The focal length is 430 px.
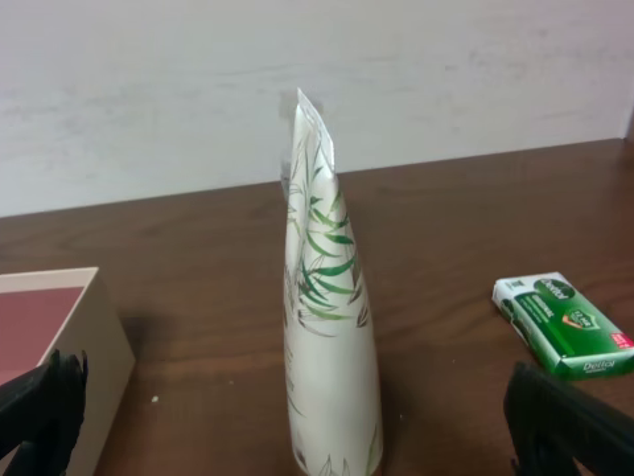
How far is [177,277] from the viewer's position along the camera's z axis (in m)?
0.426

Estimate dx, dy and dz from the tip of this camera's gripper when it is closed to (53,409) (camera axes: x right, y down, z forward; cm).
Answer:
(-4.7, -0.1, -1.3)

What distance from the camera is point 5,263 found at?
469 mm

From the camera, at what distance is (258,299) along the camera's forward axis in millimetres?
387

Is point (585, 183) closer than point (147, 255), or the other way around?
point (147, 255)

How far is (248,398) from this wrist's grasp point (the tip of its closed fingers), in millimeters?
219

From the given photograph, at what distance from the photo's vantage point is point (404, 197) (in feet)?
1.771

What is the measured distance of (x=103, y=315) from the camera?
279 mm

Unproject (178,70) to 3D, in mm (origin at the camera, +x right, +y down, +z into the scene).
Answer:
(-168, -203, 508)

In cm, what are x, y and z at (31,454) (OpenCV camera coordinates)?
(-5.5, 4.2, 7.9)

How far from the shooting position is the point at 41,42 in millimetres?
473

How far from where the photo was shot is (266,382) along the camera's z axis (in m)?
0.307

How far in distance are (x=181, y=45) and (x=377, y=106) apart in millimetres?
255

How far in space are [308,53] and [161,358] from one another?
0.387 metres

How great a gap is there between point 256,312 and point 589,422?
318 mm

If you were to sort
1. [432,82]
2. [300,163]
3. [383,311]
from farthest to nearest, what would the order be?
[432,82], [383,311], [300,163]

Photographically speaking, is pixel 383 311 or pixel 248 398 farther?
pixel 383 311

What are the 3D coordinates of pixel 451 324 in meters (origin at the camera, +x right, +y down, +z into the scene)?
(0.106, 0.069, 0.346)

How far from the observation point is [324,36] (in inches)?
20.18

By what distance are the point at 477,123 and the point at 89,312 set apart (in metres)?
0.536

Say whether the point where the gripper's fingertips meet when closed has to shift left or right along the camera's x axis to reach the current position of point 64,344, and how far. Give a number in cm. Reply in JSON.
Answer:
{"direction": "left", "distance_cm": 13.3}

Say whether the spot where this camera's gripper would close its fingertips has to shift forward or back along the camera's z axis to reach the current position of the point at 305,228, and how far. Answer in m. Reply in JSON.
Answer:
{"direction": "forward", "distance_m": 0.065}

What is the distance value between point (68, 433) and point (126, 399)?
0.241 meters

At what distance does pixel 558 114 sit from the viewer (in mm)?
608

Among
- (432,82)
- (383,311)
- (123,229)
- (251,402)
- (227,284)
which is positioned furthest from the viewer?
(432,82)

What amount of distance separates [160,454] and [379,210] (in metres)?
0.347
